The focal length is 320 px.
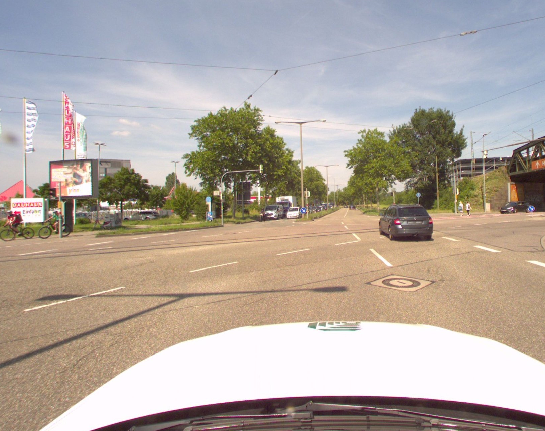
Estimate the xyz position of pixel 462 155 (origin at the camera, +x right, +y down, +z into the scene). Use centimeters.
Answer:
(3451, -1065, 5332)

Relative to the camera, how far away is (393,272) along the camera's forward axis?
6.80 m

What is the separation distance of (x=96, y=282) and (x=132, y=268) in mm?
1533

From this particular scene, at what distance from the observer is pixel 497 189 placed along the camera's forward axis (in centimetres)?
4002

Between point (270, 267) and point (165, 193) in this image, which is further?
point (165, 193)

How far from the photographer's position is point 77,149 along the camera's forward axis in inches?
1486

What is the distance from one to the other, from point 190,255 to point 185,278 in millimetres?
3746

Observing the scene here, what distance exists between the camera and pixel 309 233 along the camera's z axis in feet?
56.6

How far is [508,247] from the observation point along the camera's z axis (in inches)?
364

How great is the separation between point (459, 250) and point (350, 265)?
3898mm

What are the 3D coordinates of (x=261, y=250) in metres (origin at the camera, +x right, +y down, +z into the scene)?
(-0.29, 1.17, 11.26)

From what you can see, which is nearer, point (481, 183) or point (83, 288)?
point (83, 288)

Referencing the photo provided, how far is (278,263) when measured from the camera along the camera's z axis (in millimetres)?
8488

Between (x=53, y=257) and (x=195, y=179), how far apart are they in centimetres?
2681

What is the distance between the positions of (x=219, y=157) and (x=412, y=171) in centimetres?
3124

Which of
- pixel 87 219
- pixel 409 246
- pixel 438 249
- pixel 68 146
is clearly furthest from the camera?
pixel 87 219

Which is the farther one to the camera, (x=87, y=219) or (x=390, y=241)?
(x=87, y=219)

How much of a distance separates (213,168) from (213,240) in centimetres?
2199

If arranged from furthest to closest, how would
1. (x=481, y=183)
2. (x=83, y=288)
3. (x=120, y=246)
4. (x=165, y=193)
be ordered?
(x=165, y=193)
(x=481, y=183)
(x=120, y=246)
(x=83, y=288)

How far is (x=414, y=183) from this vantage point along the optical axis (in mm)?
51752

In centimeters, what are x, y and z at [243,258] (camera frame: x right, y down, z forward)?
(-74, 121, 974)

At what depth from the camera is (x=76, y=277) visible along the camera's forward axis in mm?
8397

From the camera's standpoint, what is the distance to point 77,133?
1481 inches
